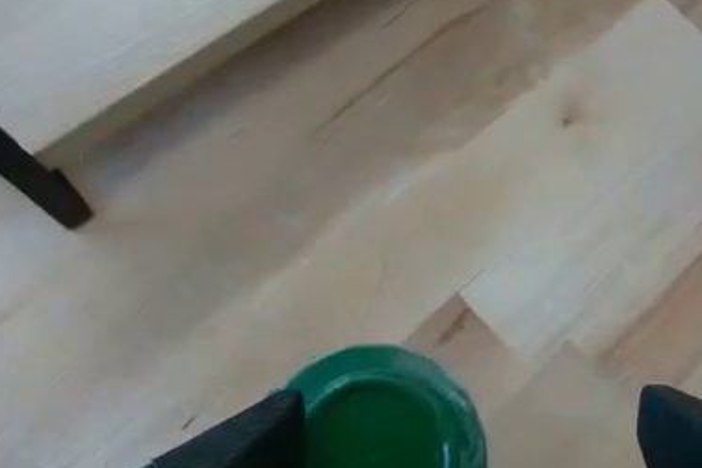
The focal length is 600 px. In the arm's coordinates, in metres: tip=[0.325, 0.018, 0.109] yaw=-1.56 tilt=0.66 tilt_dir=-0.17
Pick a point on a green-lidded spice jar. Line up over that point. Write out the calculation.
Green-lidded spice jar: pixel (376, 459)
Spot straight below the gripper: (456, 421)
Gap right in the picture ~ -0.015 m
Gap up in the picture ~ -0.008 m
Picture right, in the arm's axes = (cos(yaw), sin(yaw)) = (cos(-1.56), sin(-1.56)) = (0.011, -1.000)
Picture up, in the arm's axes = (-sin(yaw), cos(yaw)) = (1.000, 0.011)
Move = gap right * picture right + gap up * picture up = -0.015 * (0.011, -1.000) + (-0.008) * (1.000, 0.011) = (-0.008, 0.015) m
New position = tip + move = (0.325, 0.018) + (-0.008, 0.015) = (0.317, 0.033) m
Distance to move = sqrt((-0.008)**2 + 0.015**2) = 0.017 m
Already lined up (within 0.02 m)? 0.017 < 0.02, so yes
